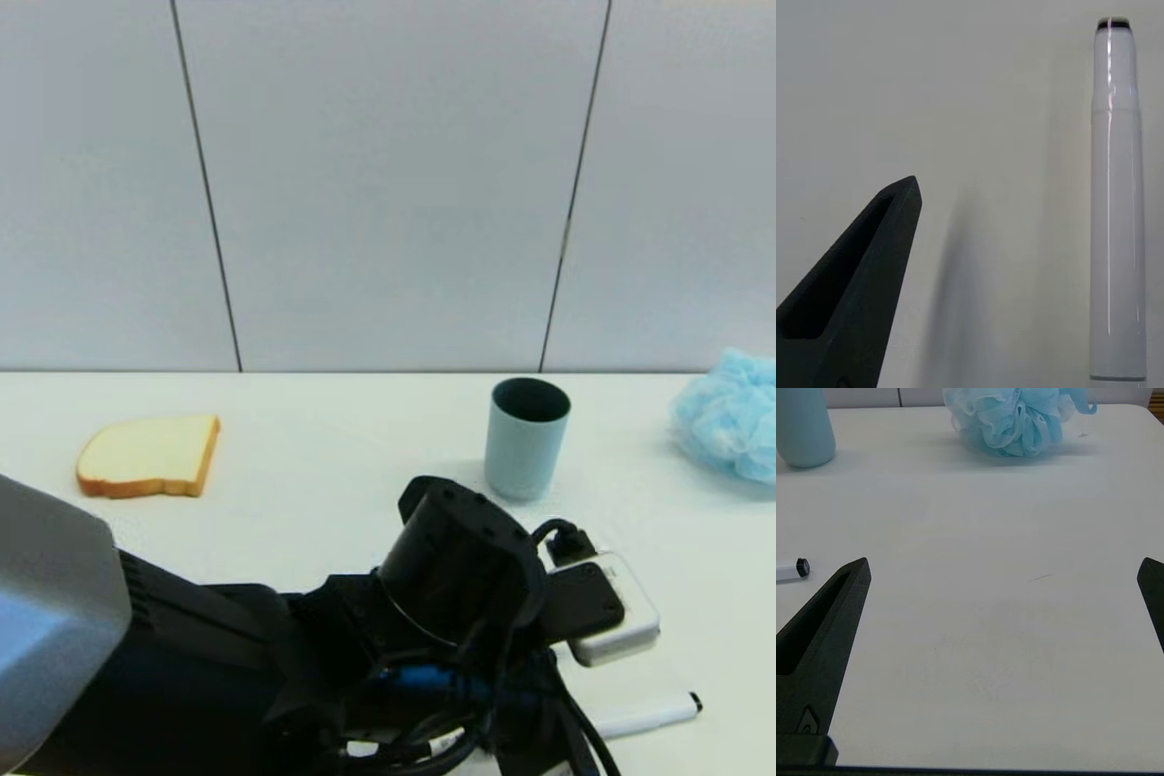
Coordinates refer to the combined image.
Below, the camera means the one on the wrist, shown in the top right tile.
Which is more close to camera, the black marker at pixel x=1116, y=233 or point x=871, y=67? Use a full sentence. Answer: Depth-wise, of the black marker at pixel x=1116, y=233 and point x=871, y=67, the nearer is the black marker at pixel x=1116, y=233.
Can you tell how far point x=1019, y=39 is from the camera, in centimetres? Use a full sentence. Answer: Point x=1019, y=39 appears at a camera distance of 17.0 centimetres.
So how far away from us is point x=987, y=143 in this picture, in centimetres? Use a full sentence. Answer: From the viewpoint of this photo, point x=987, y=143 is 16.0 centimetres away.
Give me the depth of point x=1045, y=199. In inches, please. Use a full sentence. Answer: Point x=1045, y=199 lies at roughly 5.8 inches from the camera.
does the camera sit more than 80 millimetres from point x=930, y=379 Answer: Yep
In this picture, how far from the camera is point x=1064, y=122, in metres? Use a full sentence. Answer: The z-distance from the camera to point x=1064, y=122 is 0.155 metres.
